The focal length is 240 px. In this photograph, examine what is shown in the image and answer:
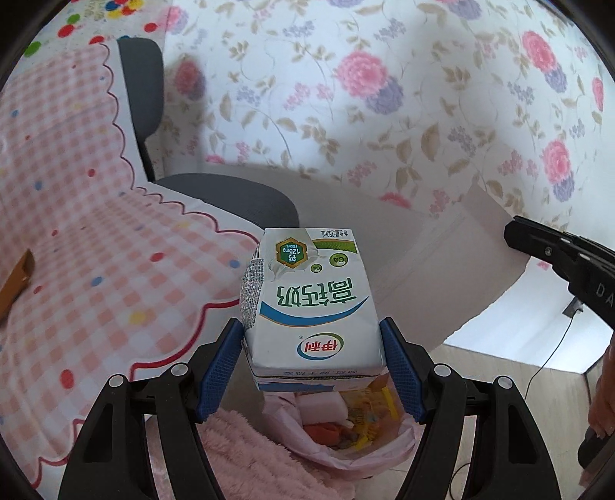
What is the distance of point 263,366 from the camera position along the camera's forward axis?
0.309 ft

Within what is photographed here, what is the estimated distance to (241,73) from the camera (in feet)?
1.41

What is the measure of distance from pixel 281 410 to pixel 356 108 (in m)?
0.55

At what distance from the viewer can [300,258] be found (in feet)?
0.50

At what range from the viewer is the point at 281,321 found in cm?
11.5

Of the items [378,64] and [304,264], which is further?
[378,64]

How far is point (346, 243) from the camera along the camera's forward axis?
16.2cm

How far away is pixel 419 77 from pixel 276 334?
0.51 metres

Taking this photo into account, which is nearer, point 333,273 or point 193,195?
point 333,273

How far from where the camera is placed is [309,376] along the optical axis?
9.9cm

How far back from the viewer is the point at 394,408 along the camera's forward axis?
0.36 metres

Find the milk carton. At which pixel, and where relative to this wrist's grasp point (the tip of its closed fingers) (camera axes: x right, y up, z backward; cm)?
(313,304), offset (0.2, 1.2, 0.6)

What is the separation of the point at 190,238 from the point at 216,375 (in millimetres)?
186

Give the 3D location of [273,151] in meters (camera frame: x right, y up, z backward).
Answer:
(-0.089, 0.269, -0.534)

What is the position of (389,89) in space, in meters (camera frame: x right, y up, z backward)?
(0.161, 0.347, -0.365)

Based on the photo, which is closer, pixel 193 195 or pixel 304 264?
pixel 304 264

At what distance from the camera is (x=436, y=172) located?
1.409 feet

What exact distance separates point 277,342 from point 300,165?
50.5 cm
